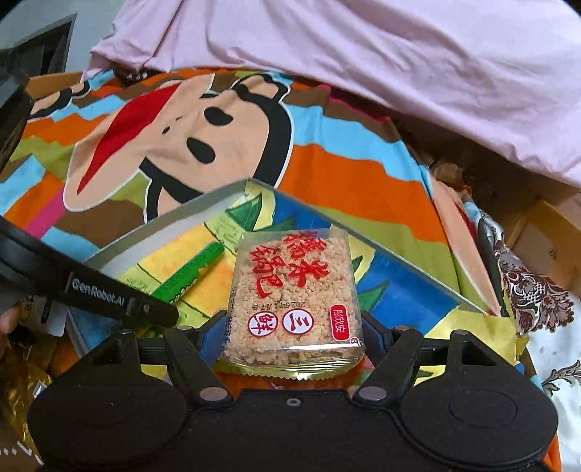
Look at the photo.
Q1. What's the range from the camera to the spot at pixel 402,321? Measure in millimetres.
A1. 223

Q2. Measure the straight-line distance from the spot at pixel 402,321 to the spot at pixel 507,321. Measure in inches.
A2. 4.2

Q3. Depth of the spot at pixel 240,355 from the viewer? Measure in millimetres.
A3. 113

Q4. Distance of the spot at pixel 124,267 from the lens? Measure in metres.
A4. 0.217

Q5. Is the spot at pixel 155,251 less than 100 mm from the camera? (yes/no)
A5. No.

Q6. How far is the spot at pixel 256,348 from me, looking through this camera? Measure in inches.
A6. 4.5

